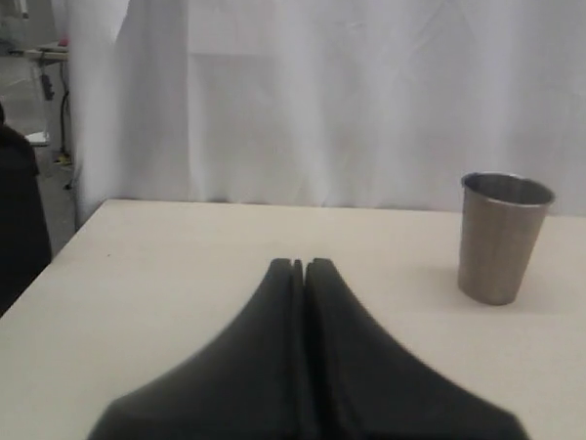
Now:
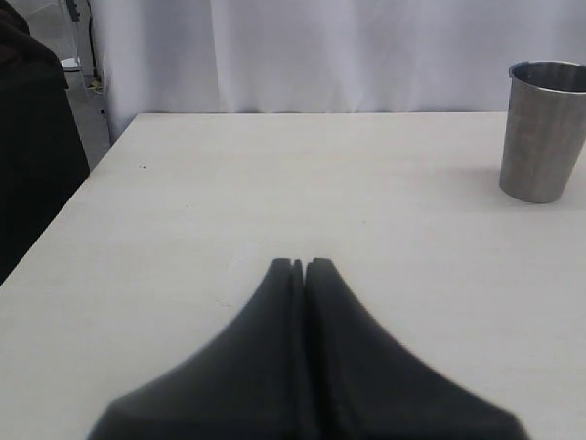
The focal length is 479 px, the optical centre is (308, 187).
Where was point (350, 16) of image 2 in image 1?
[319, 119]
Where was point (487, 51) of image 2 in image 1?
[444, 157]
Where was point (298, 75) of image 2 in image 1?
[268, 169]
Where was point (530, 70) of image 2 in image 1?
[481, 181]
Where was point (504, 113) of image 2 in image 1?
[460, 216]
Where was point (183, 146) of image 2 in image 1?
[149, 233]
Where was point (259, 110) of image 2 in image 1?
[228, 199]
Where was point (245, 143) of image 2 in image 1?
[213, 232]
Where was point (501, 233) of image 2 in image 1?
[459, 335]
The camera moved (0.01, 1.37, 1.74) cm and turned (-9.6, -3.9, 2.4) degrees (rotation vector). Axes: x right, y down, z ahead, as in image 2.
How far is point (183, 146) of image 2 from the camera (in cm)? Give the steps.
Same point in image 1: (149, 233)
Lens distortion: small
Corrected for the turn = (149, 233) rotated by (9.6, 3.9, -2.4) degrees = (185, 158)
Parallax in y = 158 - 146 = 12 px
Pixels from centre = 158 - 187 = -29 px
Depth = (focal length · move down - pixels from centre · move ahead) / parallax = (479 · 1.37 - (-29) · 1.74) / 12 = (656.23 - (-50.46)) / 12 = 706.69 / 12 = 58.9 cm
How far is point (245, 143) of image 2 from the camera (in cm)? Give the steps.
Same point in image 1: (213, 232)
Lens distortion: small
Corrected for the turn = (213, 232) rotated by (9.6, 3.9, -2.4) degrees = (247, 155)
Parallax in y = 155 - 143 = 12 px
Pixels from centre = 155 - 187 = -32 px
Depth = (focal length · move down - pixels from centre · move ahead) / parallax = (479 · 1.37 - (-32) · 1.74) / 12 = (656.23 - (-55.68)) / 12 = 711.91 / 12 = 59.3 cm
